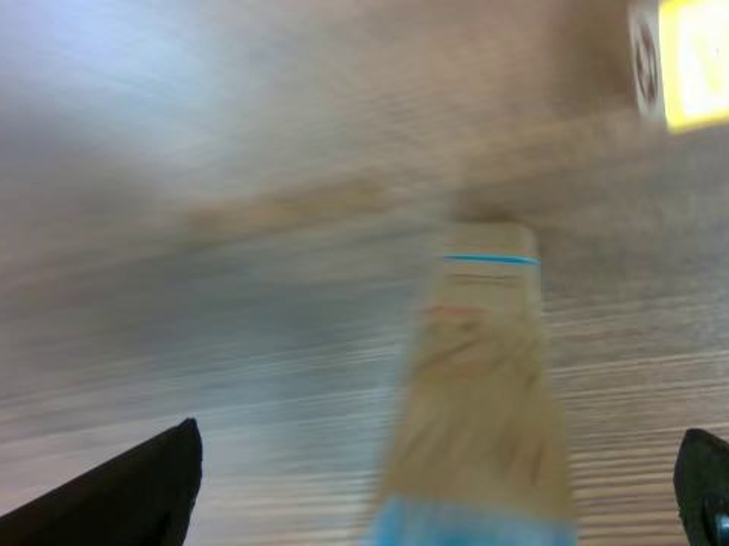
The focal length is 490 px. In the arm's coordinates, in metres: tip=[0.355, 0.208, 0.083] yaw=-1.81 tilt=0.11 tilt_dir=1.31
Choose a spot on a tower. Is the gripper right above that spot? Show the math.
Tower: at (474, 364)
Going straight down, the gripper lands at: (468, 264)
Offset right in the image: about 0.006 m
Offset up in the image: about 0.015 m (measured in the arm's xy plane; from this camera angle, the point appears below the landing spot)
Image right, in the arm's axes = (cos(yaw), sin(yaw)) = (cos(-1.81), sin(-1.81)) = (-0.237, -0.972)
Image up, in the arm's axes = (-sin(yaw), cos(yaw)) = (0.972, -0.237)
Move = offset right * image right + offset up * image up = 0.006 * (-0.237, -0.972) + 0.015 * (0.972, -0.237) = (0.013, -0.009) m
Target = tip + move = (0.355, 0.208) + (0.013, -0.009) = (0.368, 0.199) m
Length of the move = sqrt(0.013^2 + (-0.009)^2) = 0.016 m
Lined up (within 0.02 m)? 0.016 < 0.02, so yes
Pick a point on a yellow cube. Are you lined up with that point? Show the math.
Yellow cube: at (717, 56)
Going straight down, the gripper lands at: (468, 264)
Offset right in the image: about 0.058 m
Offset up in the image: about 0.070 m
Image right, in the arm's axes = (cos(yaw), sin(yaw)) = (cos(-1.81), sin(-1.81)) = (-0.237, -0.972)
Image up, in the arm's axes = (-sin(yaw), cos(yaw)) = (0.972, -0.237)
Move = offset right * image right + offset up * image up = 0.058 * (-0.237, -0.972) + 0.070 * (0.972, -0.237) = (0.054, -0.073) m
Target = tip + move = (0.355, 0.208) + (0.054, -0.073) = (0.409, 0.135) m
Length of the move = sqrt(0.054^2 + (-0.073)^2) = 0.091 m
Lined up (within 0.02 m)? 0.091 >= 0.02, so no
